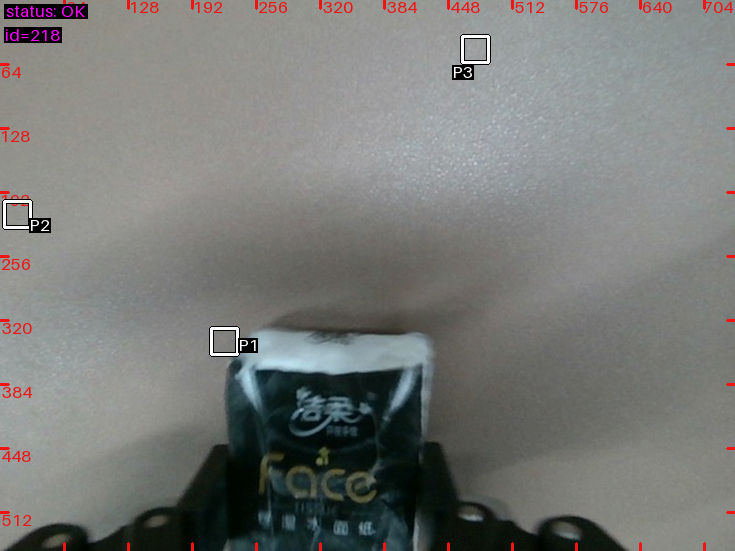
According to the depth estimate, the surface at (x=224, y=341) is 16.0 centimetres from the camera.
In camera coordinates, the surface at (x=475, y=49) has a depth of 14.5 centimetres.
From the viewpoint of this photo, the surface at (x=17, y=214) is 15.8 centimetres away.
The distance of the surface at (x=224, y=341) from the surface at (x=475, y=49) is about 11.5 centimetres.
